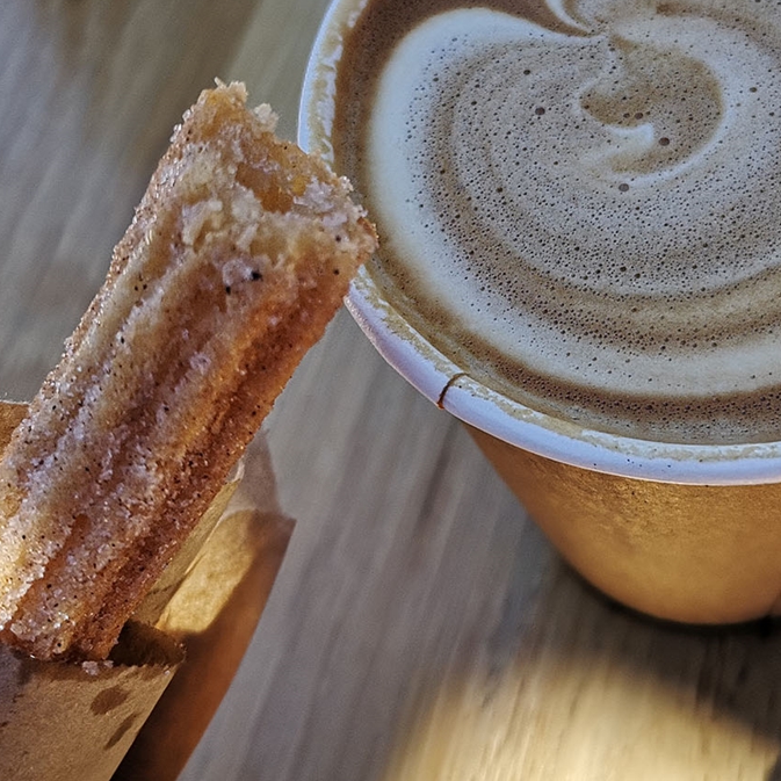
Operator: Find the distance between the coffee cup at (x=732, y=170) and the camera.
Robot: approx. 20.4 centimetres
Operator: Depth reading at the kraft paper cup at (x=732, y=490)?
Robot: approx. 19.0 centimetres
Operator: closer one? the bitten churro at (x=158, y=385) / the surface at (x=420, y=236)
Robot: the bitten churro at (x=158, y=385)
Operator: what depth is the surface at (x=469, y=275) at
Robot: approx. 20.1 centimetres
